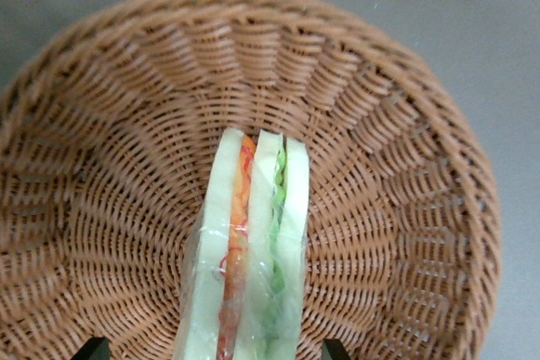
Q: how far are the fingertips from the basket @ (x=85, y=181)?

13.6 centimeters.

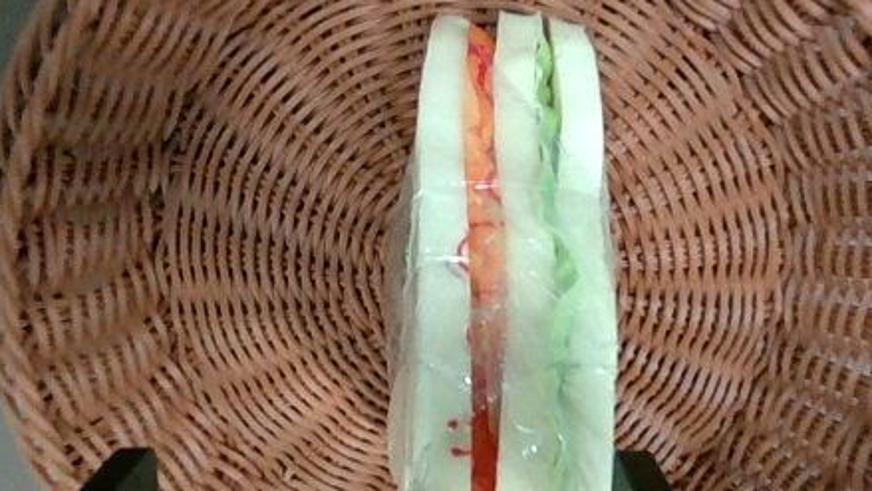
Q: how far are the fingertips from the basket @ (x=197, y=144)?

14.2 centimeters.

